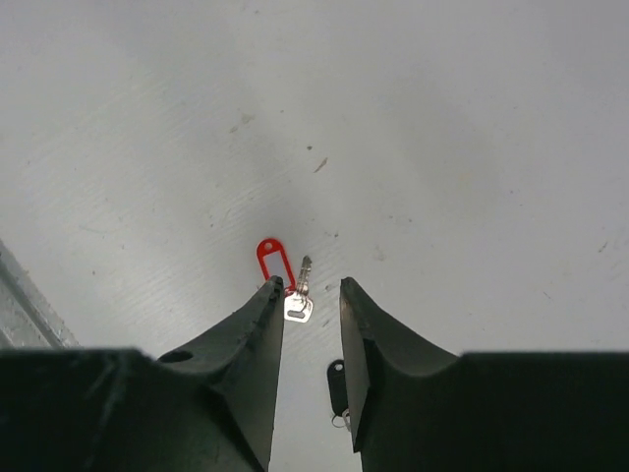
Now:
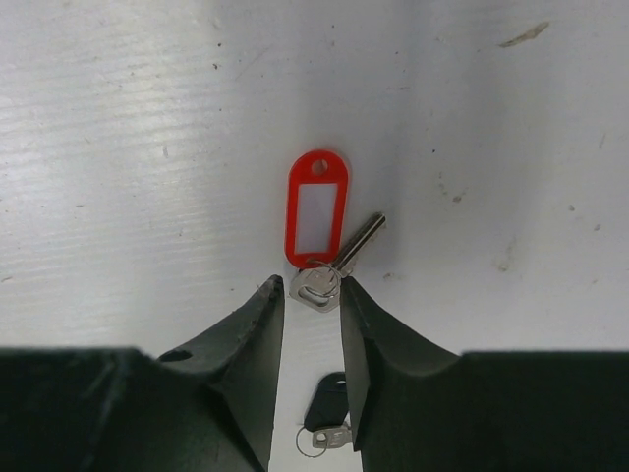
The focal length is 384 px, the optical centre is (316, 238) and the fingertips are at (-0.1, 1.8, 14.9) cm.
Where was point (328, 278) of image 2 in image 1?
[299, 300]
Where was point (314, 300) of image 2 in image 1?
[298, 316]
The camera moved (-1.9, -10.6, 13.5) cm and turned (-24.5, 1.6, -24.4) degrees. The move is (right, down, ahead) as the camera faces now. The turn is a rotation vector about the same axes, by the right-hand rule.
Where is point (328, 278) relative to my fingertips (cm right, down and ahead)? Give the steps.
Match in image 1: (299, 300)
Lens distortion: small
Corrected for the turn = (299, 300) rotated by (24.5, -1.6, 24.4) degrees = (299, 122)
Shift in y = 122 − 278 = -156 px
Pixels from centre = 122 − 238 = -116 px
Depth = (focal length × move down − pixels from centre × move ahead) ÷ shift = (384 × (-10.6) − (-116) × 13.5) ÷ (-156) = (-4070.4 − (-1566)) ÷ (-156) = -2504.4 ÷ (-156) = 16.1 cm
Right of the camera = (x − centre x) × depth ÷ focal length = (328 − 316) × 16.1 ÷ 384 = 0.5 cm
Down from the camera = (y − centre y) × depth ÷ focal length = (278 − 238) × 16.1 ÷ 384 = 1.7 cm
From the fingertips = (right, down, depth) − fingertips = (0.5, 1.7, 16.1) − (-0.1, 1.8, 14.9) = (0.6, -0.1, 1.2) cm
Would the fingertips close on that exact spot? maybe
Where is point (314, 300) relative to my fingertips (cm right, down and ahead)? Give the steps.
Match in image 1: (298, 316)
Lens distortion: small
Corrected for the turn = (298, 316) rotated by (24.5, -1.6, 24.4) degrees = (291, 137)
Shift in y = 137 − 300 = -163 px
Pixels from centre = 137 − 238 = -101 px
Depth = (focal length × move down − pixels from centre × move ahead) ÷ shift = (384 × (-10.6) − (-101) × 13.5) ÷ (-163) = (-4070.4 − (-1363.5)) ÷ (-163) = -2706.9 ÷ (-163) = 16.6 cm
Right of the camera = (x − centre x) × depth ÷ focal length = (314 − 316) × 16.6 ÷ 384 = -0.1 cm
Down from the camera = (y − centre y) × depth ÷ focal length = (300 − 238) × 16.6 ÷ 384 = 2.7 cm
From the fingertips = (right, down, depth) − fingertips = (-0.1, 2.7, 16.6) − (-0.1, 1.8, 14.9) = (0.0, 0.9, 1.7) cm
Would the fingertips close on that exact spot? no
